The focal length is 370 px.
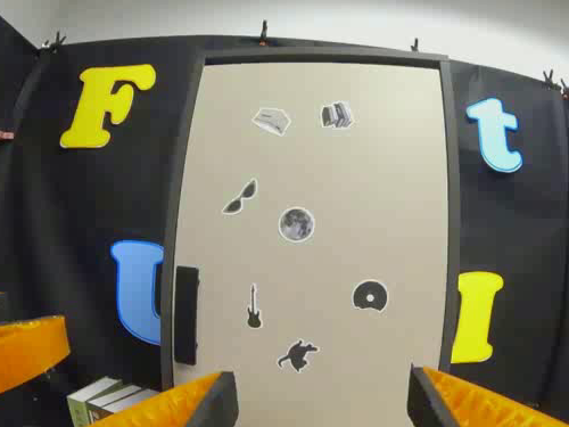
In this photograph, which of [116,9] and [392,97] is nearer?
[392,97]

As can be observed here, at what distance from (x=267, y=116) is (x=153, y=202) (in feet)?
1.930

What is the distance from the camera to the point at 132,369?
891mm

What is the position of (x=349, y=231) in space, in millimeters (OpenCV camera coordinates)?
(80, 26, 441)

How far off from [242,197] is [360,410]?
1.141 feet

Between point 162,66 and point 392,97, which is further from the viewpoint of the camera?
point 162,66

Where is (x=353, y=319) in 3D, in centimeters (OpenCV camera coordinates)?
(8.2, 14.6, 42.1)

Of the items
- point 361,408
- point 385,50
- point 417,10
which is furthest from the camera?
point 417,10

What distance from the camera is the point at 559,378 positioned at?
29.89 inches

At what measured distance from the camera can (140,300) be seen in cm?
92.0

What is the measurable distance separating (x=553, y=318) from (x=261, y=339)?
3.211 feet

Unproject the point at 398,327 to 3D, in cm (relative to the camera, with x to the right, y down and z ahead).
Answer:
(13.6, 15.8, 40.9)

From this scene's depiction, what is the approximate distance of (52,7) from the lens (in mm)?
1298

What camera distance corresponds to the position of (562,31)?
1285 mm

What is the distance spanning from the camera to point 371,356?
1.336 feet

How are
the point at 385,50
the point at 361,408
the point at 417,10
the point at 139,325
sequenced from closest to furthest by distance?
1. the point at 361,408
2. the point at 385,50
3. the point at 139,325
4. the point at 417,10

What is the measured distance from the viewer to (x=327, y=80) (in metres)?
0.487

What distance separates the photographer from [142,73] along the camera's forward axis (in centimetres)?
102.5

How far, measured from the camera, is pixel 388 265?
42.5 cm

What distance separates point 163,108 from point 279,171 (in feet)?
2.285

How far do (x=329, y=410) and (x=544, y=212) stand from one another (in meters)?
0.965

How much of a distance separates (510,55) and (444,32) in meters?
0.323
